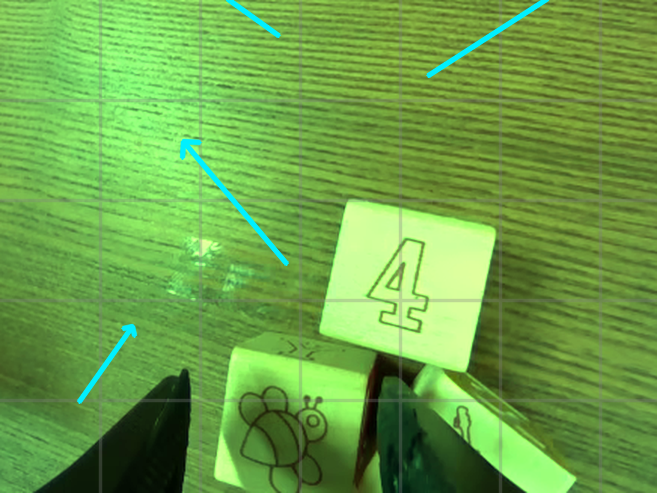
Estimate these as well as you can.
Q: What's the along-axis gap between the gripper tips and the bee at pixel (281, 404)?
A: 0.6 cm
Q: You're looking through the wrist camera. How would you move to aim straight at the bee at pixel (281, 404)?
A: left by 0.0 cm / down by 0.7 cm
